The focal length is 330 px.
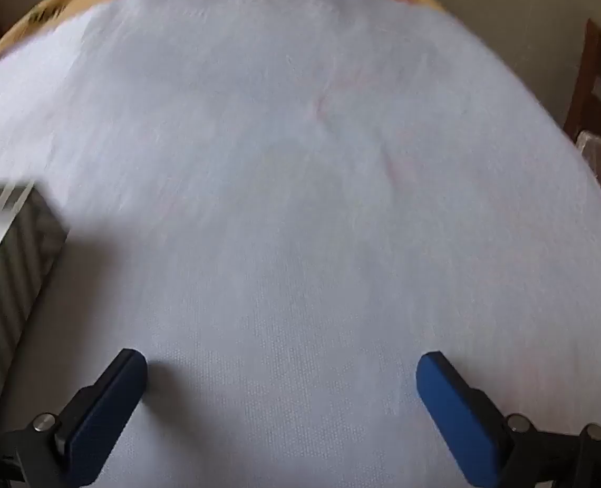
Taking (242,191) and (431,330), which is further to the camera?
(242,191)

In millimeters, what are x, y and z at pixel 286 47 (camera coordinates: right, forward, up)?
(-8, 202, 142)

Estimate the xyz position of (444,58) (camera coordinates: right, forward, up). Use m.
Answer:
(0.122, 0.219, 0.156)

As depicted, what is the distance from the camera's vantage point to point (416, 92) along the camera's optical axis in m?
0.206

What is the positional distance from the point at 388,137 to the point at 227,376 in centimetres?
16.1

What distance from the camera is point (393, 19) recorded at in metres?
0.223

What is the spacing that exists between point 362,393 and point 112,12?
0.336 m

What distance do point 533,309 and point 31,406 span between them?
0.789 ft

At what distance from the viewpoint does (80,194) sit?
0.509 ft

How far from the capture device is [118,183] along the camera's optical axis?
0.161 metres

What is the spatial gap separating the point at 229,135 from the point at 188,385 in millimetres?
139

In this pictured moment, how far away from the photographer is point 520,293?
13.5 centimetres

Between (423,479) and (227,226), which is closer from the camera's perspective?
(423,479)

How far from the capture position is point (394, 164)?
176 millimetres

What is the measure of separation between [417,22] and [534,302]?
9.81 inches

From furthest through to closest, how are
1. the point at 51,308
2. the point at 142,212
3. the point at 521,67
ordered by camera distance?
the point at 521,67, the point at 142,212, the point at 51,308

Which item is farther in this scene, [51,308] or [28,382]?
[51,308]

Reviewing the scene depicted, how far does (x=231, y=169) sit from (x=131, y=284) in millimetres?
79

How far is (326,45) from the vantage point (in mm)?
206

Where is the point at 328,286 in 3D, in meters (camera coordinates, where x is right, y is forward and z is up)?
(0.011, 0.132, -0.018)

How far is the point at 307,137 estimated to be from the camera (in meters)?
0.183

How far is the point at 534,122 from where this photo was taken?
21.0 cm

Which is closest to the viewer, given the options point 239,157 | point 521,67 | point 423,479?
point 423,479
